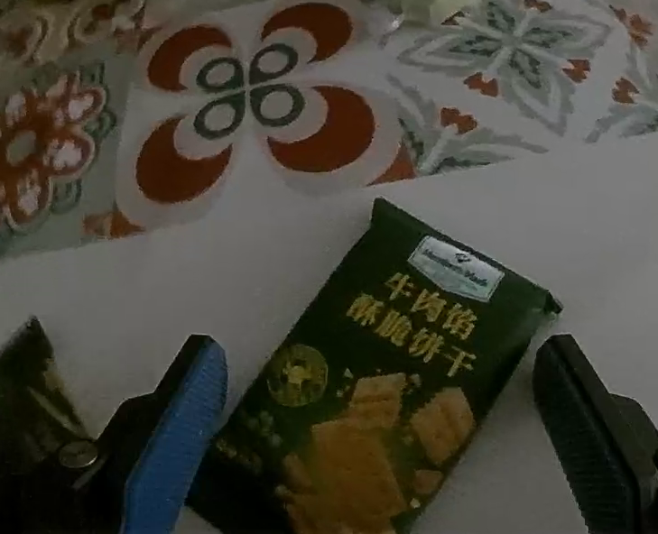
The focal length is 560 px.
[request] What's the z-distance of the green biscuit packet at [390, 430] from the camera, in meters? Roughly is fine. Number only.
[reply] 0.11
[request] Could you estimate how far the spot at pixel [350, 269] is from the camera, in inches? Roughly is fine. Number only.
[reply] 5
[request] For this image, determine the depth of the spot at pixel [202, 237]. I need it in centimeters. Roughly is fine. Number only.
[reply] 15
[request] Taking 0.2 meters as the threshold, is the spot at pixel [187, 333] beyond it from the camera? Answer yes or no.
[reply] no
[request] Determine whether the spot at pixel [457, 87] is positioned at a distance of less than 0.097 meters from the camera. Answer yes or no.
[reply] no
